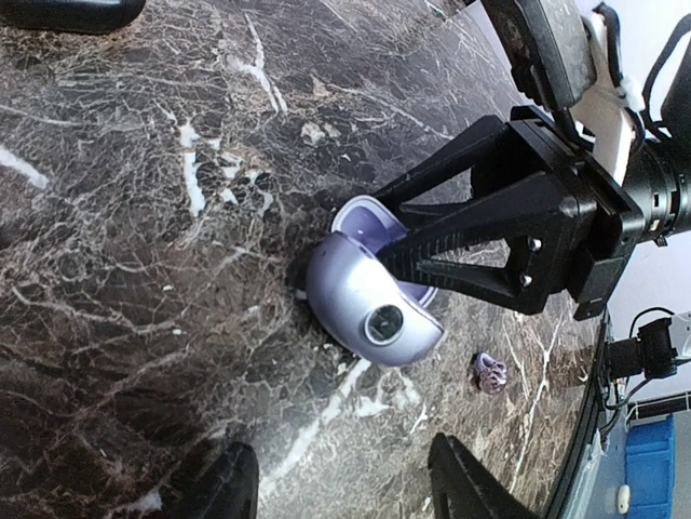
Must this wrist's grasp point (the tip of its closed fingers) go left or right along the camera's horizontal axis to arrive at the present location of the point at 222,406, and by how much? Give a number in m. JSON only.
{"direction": "left", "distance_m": 0.039}

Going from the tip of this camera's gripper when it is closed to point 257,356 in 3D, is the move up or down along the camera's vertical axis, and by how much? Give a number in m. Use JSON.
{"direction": "up", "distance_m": 0.021}

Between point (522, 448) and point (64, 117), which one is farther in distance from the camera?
point (522, 448)

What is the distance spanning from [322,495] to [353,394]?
44 millimetres

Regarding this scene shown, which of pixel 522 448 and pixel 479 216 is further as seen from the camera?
pixel 522 448

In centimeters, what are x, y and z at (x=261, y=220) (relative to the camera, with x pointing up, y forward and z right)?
(1.6, 14.2, -2.9)

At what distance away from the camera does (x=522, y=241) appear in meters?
0.14

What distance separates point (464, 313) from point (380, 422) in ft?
0.33

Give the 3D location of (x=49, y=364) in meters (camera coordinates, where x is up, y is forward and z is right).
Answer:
(-0.029, 0.079, -0.080)

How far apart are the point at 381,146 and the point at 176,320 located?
0.16 meters

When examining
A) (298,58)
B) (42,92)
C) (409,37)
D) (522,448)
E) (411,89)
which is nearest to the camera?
(42,92)

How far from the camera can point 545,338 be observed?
316 mm

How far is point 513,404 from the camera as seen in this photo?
0.778 ft

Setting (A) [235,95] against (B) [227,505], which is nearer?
(B) [227,505]

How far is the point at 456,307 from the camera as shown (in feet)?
0.71

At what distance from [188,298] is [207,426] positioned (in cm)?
4.2

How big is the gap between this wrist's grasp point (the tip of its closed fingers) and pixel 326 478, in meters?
0.04

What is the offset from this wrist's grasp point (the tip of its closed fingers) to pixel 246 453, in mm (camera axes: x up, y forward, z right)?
(3, -5, -26)

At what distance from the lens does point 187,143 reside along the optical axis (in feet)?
0.42

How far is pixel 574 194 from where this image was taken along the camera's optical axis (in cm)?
11.6

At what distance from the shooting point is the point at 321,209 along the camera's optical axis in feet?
0.54

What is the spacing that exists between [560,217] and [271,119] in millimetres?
129

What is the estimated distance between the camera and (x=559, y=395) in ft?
1.03

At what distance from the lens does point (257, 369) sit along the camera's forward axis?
12.2 centimetres

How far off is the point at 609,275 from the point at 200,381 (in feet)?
0.52

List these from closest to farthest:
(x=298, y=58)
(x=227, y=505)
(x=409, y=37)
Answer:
(x=227, y=505)
(x=298, y=58)
(x=409, y=37)

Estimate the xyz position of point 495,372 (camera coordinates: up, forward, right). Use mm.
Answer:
(-68, 208, 98)
